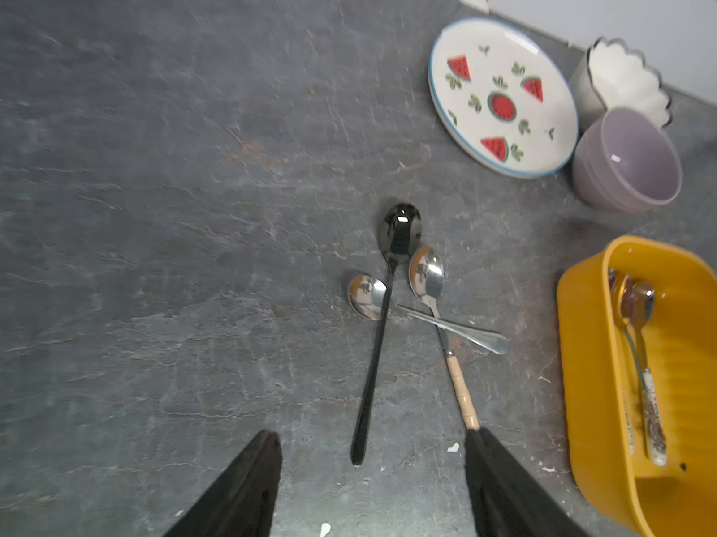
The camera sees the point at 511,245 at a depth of 32.2 centimetres.
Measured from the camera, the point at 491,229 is 32.1 centimetres away.
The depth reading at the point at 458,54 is 36.4 centimetres.
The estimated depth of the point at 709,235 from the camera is 40.9 centimetres.
